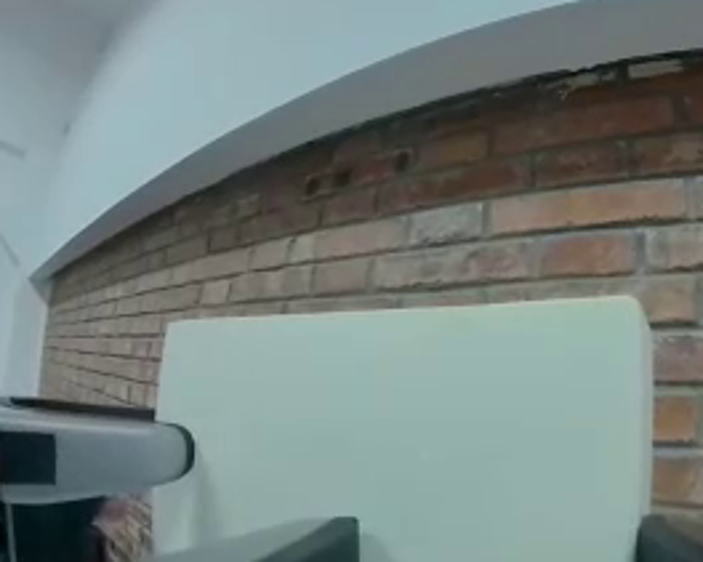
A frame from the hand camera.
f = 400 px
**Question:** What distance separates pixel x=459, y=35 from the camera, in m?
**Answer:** 0.414m

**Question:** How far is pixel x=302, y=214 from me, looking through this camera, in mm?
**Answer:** 737mm

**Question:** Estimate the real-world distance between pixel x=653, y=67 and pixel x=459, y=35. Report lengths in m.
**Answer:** 0.245m

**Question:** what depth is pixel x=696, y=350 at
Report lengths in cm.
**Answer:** 28.3cm

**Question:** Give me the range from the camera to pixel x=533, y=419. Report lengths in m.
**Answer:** 0.079m

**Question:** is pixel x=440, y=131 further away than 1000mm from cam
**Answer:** no

